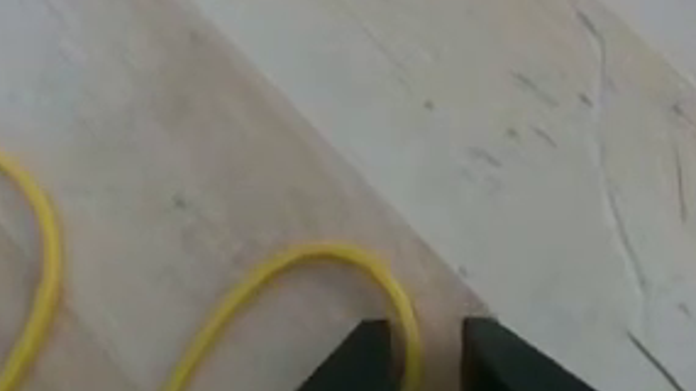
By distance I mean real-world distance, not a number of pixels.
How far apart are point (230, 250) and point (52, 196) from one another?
0.091ft

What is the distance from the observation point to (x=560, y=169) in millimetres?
114

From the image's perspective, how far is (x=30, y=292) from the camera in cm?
11.4

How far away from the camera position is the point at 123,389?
0.110 meters

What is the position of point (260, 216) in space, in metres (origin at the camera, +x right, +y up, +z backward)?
(-0.013, -0.003, -0.115)

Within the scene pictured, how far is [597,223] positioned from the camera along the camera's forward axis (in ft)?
0.367

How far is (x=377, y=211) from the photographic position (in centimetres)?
11.4

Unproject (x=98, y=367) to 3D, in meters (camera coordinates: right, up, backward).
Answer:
(-0.035, -0.024, -0.111)

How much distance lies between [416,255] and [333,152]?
0.019m

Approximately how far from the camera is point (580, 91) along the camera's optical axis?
117 millimetres

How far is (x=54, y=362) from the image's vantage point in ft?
0.365

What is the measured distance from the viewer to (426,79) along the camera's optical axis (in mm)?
119

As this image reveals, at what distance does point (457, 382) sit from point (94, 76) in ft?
0.230

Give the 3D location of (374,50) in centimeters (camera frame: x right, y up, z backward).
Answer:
(0.4, 2.2, -12.0)

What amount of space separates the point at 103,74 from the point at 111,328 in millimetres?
38

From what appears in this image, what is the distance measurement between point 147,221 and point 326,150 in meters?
0.028

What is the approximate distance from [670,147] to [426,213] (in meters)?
0.037

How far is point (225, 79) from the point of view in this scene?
4.75 inches
